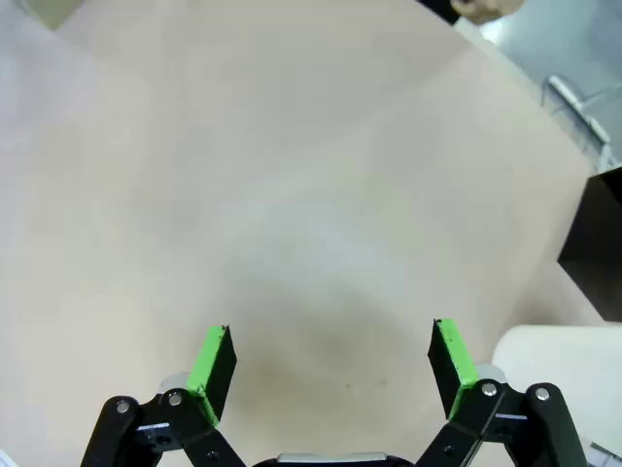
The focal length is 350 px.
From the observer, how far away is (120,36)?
24.9 cm

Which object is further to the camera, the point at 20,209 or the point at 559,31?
the point at 559,31

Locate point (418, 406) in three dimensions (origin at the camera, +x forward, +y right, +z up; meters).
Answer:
(0.251, 0.085, -0.130)

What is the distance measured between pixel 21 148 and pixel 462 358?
35.1 cm

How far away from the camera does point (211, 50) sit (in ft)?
0.844

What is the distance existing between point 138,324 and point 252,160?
0.147 meters

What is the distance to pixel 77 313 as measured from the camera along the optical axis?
0.741 ft

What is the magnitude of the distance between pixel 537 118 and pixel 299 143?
24.6 centimetres

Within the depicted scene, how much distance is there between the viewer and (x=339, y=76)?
268mm

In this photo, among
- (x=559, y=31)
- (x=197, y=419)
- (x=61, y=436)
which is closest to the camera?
(x=197, y=419)

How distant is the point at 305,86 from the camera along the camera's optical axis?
0.864ft

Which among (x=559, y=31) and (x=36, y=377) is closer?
(x=36, y=377)

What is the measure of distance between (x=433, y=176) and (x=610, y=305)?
22.9 centimetres

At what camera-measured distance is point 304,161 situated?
257 millimetres

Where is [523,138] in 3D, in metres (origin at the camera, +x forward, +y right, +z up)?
(0.286, 0.202, 0.098)

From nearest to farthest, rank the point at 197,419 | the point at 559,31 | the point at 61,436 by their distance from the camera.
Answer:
1. the point at 197,419
2. the point at 61,436
3. the point at 559,31

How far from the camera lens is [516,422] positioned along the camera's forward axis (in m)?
0.079

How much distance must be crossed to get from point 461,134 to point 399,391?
0.217 metres

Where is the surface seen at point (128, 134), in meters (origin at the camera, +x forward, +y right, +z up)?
(0.243, -0.143, 0.084)

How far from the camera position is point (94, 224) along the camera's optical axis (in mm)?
234

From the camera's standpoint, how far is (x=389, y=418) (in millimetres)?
247

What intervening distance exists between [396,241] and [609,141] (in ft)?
6.456

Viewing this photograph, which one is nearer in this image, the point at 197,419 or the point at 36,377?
the point at 197,419
